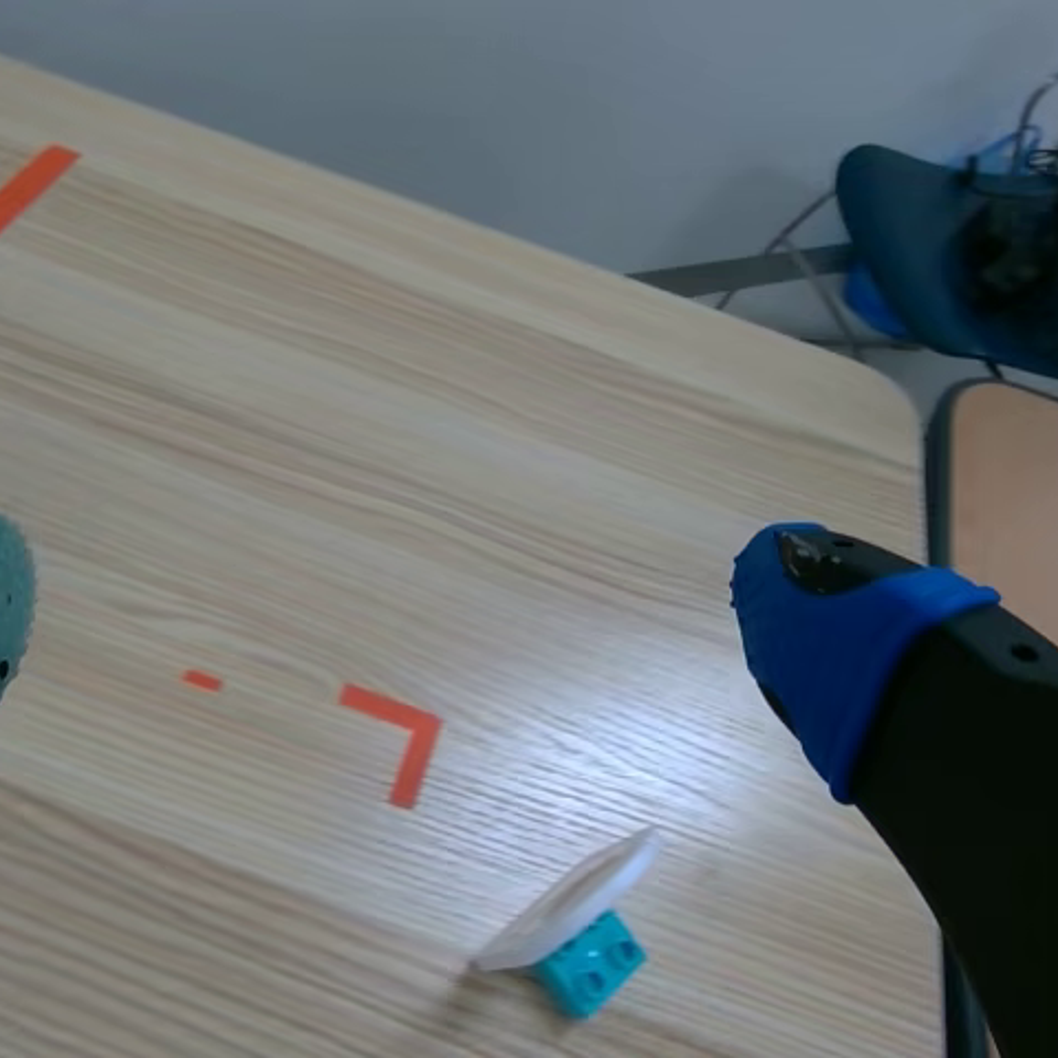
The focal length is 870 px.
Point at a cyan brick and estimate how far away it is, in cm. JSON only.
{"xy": [598, 962], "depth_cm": 30.0}
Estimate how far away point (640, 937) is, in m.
0.329
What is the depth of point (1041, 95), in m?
1.328
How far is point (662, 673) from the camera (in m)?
0.392
